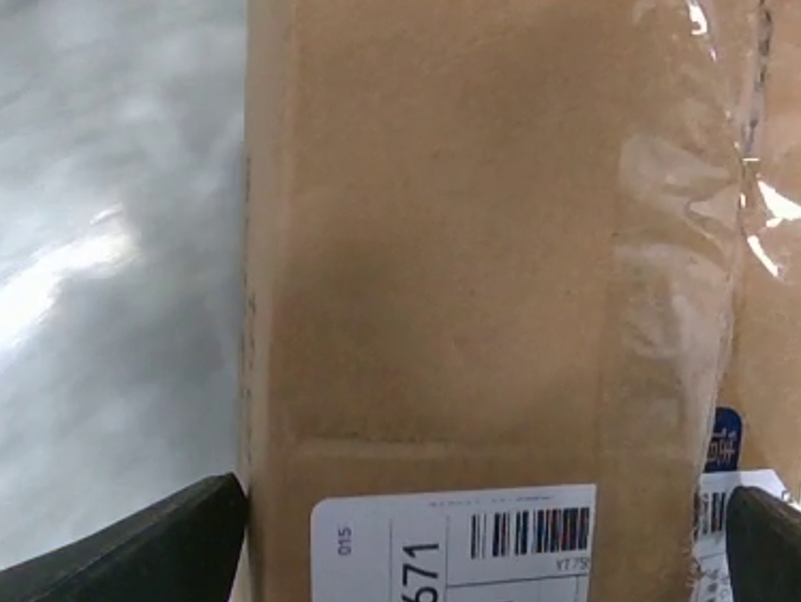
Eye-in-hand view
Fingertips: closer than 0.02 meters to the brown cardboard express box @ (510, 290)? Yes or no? No
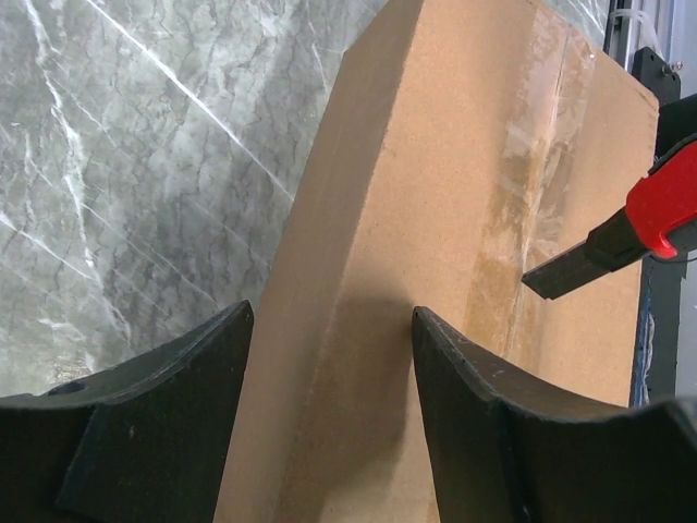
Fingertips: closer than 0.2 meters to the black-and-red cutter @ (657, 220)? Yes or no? Yes
